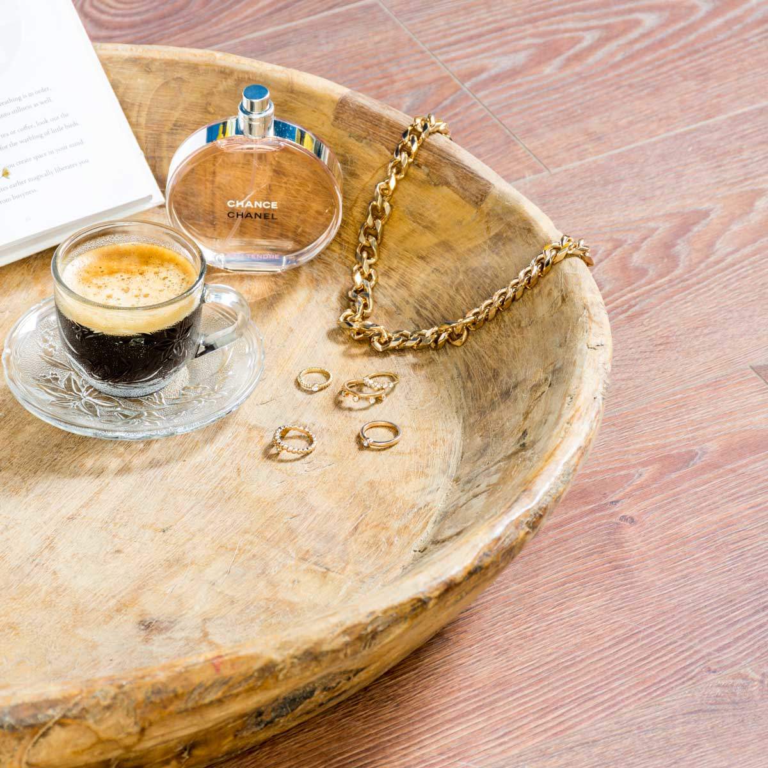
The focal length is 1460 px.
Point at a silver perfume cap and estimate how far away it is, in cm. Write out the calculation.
Location: (256, 111)
Edges: (256, 84), (256, 137)
Span in the image = 137 - 84 = 53 px
Actual span ≈ 2.6 cm
Distance = focal length * actual span / span in the image = 1460 * 2.6 / 53 = 71.6 cm
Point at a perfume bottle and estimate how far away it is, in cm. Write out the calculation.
Location: (256, 189)
Edges: (179, 146), (334, 235)
Span in the image = sqrt((334 - 179)^2 + (235 - 146)^2) = 179 px
Actual span ≈ 9.3 cm
Distance = focal length * actual span / span in the image = 1460 * 9.3 / 179 = 75.9 cm
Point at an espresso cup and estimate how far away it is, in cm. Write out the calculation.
Location: (135, 306)
Edges: (54, 258), (216, 349)
Span in the image = sqrt((216 - 54)^2 + (349 - 258)^2) = 186 px
Actual span ≈ 8.6 cm
Distance = focal length * actual span / span in the image = 1460 * 8.6 / 186 = 67.5 cm
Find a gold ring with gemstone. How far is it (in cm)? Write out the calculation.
Location: (360, 392)
Edges: (342, 387), (385, 396)
Span in the image = sqrt((385 - 342)^2 + (396 - 387)^2) = 44 px
Actual span ≈ 2.2 cm
Distance = focal length * actual span / span in the image = 1460 * 2.2 / 44 = 73.0 cm
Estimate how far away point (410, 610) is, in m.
0.54
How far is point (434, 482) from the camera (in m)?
0.67
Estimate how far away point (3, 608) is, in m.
0.60
